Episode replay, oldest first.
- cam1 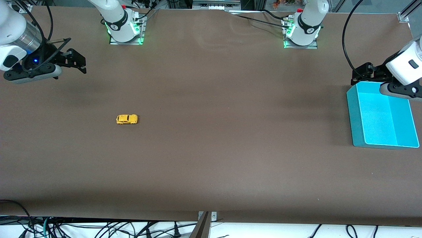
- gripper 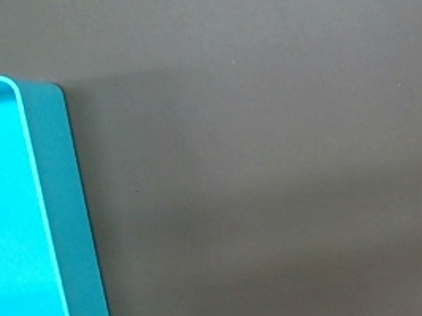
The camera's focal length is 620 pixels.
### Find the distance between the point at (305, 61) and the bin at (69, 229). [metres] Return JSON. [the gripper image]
{"value_m": 0.254}

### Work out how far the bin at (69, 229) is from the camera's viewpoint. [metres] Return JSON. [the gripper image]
{"value_m": 0.559}

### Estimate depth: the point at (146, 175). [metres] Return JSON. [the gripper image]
{"value_m": 0.595}

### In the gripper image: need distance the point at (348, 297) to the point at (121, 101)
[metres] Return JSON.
{"value_m": 0.283}

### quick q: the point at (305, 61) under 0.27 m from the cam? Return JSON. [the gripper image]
{"value": false}

